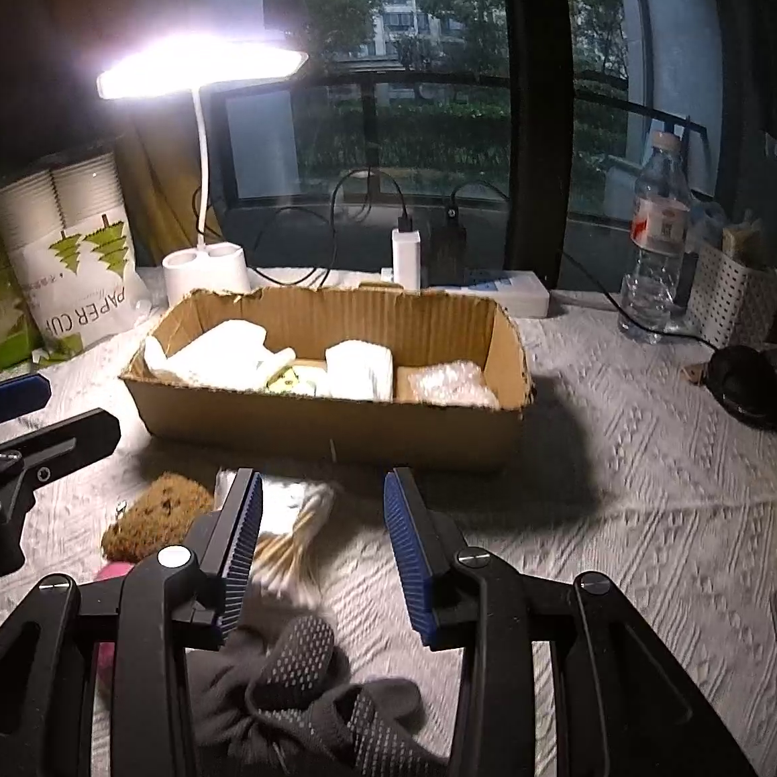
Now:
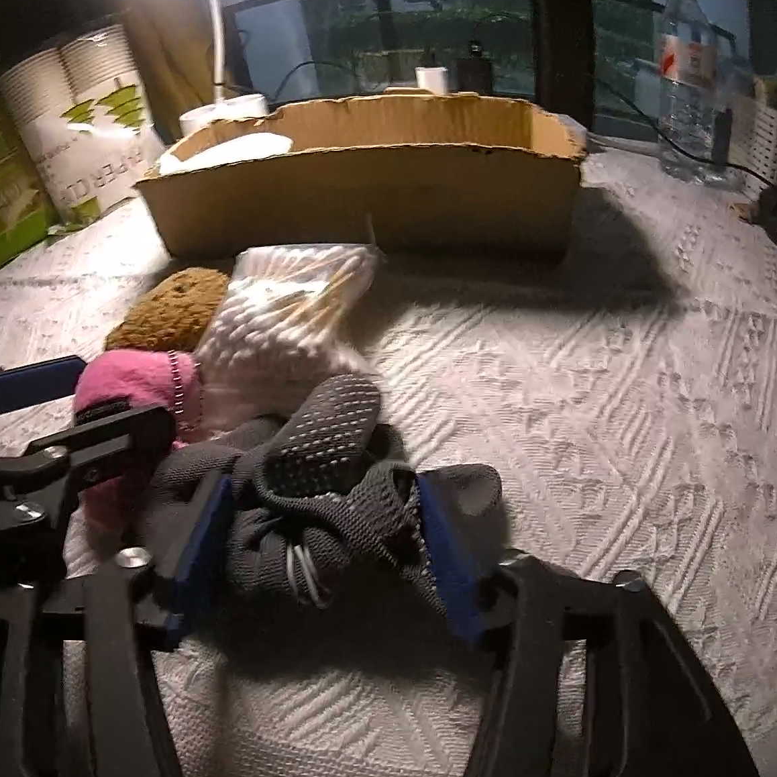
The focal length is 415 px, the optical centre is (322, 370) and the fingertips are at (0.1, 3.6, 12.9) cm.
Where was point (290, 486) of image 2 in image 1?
[271, 702]
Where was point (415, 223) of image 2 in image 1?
[372, 450]
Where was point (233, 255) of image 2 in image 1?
[212, 470]
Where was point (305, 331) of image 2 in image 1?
[273, 574]
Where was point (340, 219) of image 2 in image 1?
[306, 438]
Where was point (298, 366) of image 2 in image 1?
[268, 601]
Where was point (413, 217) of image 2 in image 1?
[371, 446]
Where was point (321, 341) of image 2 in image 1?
[286, 585]
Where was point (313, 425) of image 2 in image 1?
[288, 662]
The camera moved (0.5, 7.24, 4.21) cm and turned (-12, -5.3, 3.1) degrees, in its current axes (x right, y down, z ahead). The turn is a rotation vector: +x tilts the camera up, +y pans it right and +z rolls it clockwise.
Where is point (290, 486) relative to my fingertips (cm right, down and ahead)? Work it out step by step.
In image 1: (271, 702)
Lens distortion: too large to triangulate
Depth ≈ 11.1 cm
Right of the camera = (x − centre x) × depth ÷ focal length = (290 − 322) × 11.1 ÷ 415 = -0.9 cm
Down from the camera = (y − centre y) × depth ÷ focal length = (486 − 370) × 11.1 ÷ 415 = 3.1 cm
Offset = (right, down, depth) − fingertips = (-0.9, 3.1, 11.1) − (0.1, 3.6, 12.9) = (-1.0, -0.5, -1.8) cm
Between the fingers? yes
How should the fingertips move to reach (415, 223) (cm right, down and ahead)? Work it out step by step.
In image 1: (372, 450)
Lens distortion: too large to triangulate
Depth ≈ 20.7 cm
Right of the camera ≈ 5.0 cm
Down from the camera ≈ -7.9 cm
Offset = (right, down, depth) − fingertips = (5.0, -7.9, 20.7) − (0.1, 3.6, 12.9) = (4.9, -11.5, 7.8) cm
Between the fingers? no
